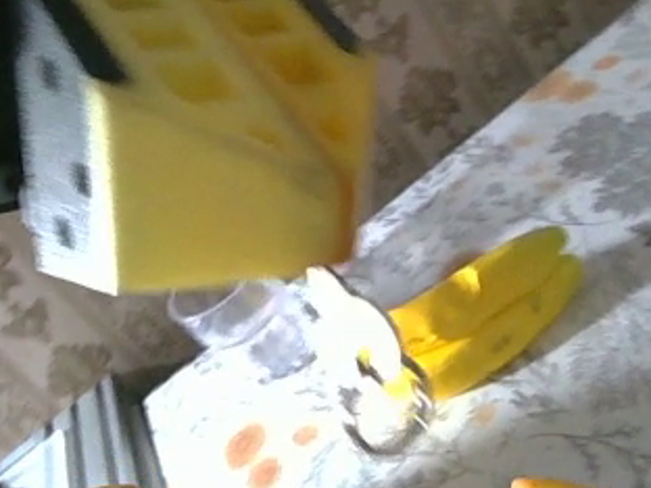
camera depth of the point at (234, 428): 61 centimeters
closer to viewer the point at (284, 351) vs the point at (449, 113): The point at (284, 351)
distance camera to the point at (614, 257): 52 centimeters
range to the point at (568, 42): 82 centimeters
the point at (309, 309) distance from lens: 62 centimeters
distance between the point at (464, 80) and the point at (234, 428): 41 centimeters
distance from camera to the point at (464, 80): 80 centimeters
